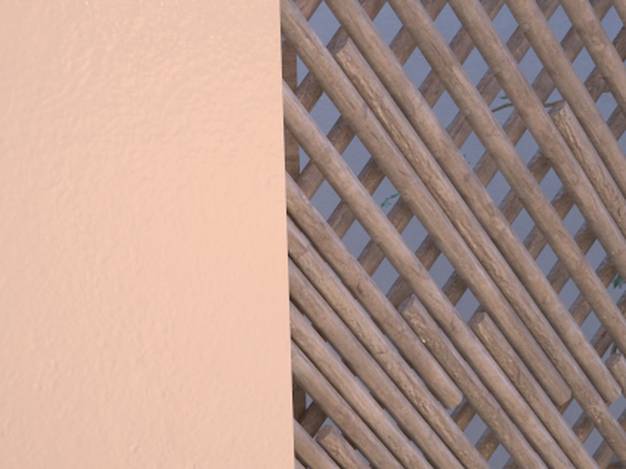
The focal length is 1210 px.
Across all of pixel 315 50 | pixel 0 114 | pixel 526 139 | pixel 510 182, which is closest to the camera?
pixel 0 114

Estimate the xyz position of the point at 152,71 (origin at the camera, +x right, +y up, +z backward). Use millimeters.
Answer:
(-35, 33, -307)

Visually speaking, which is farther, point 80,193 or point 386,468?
point 386,468

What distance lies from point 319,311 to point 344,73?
318 mm

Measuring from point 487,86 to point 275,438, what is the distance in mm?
1979

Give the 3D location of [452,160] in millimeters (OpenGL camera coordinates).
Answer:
(208, 96, -2138)

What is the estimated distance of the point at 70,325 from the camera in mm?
295

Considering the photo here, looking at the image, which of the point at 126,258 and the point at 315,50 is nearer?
the point at 126,258

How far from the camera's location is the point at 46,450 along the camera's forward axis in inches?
11.4

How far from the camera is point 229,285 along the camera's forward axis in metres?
0.31

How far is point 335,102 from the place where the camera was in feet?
6.70

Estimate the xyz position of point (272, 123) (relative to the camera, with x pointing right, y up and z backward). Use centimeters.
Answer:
(-1, 2, -32)

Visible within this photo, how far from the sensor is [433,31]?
2119 mm

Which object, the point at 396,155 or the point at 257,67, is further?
the point at 396,155

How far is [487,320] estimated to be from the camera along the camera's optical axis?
217 cm

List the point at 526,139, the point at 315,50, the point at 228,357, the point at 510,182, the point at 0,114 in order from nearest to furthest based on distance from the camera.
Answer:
the point at 0,114 < the point at 228,357 < the point at 315,50 < the point at 510,182 < the point at 526,139

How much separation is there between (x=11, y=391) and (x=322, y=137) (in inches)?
68.1

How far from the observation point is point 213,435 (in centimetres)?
31

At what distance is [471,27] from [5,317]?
193 centimetres

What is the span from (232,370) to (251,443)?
18mm

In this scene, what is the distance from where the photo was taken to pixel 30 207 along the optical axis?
0.96ft

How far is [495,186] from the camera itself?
3.99 m

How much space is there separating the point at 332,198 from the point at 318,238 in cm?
175
